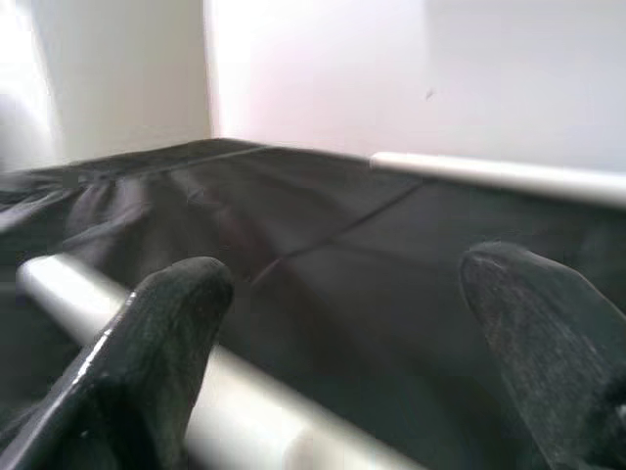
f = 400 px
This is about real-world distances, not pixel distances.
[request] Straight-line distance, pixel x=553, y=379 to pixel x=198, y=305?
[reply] 6.5 centimetres
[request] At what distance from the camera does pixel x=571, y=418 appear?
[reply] 6.3 centimetres
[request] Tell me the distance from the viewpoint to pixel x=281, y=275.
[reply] 32.5 centimetres
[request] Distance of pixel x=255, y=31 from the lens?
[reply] 80.4 centimetres
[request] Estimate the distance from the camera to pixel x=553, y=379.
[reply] 6.7 centimetres
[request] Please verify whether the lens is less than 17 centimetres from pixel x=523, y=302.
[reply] yes
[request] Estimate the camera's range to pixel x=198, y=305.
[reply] 7.9 centimetres
